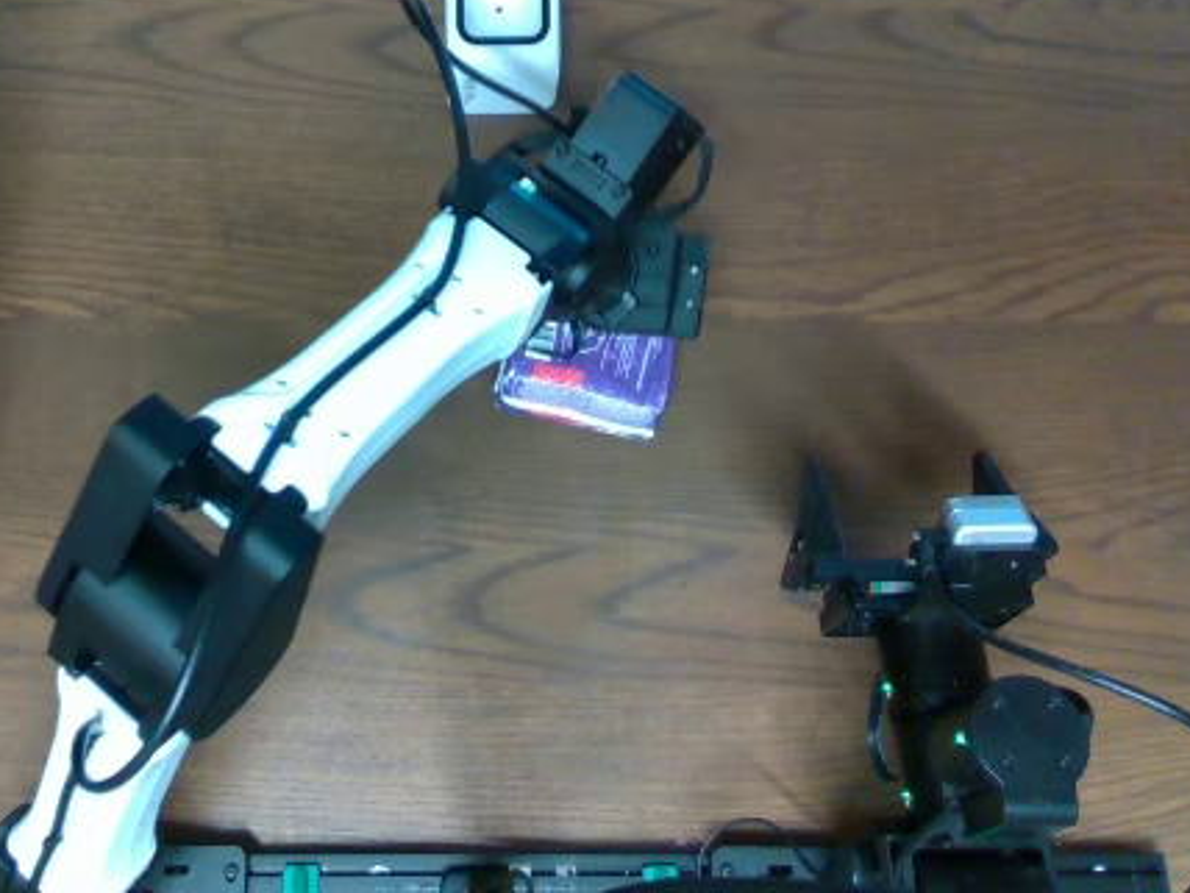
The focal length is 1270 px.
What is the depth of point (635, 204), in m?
0.667
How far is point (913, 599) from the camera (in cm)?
69.3
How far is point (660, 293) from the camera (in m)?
0.752
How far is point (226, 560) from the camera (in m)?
0.470
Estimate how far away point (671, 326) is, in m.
0.756
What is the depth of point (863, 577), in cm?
69.8
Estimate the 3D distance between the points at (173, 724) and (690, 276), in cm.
41.6
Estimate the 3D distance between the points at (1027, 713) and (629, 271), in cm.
30.9
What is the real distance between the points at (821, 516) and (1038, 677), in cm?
15.0
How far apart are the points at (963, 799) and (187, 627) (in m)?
0.404
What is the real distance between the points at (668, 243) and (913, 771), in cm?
32.1
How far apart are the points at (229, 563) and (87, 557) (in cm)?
7.0
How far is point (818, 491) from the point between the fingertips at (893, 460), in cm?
6.2
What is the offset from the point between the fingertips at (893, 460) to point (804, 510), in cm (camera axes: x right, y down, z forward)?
-5.5, 3.0, -0.5
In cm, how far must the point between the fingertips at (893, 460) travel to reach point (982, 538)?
6.9
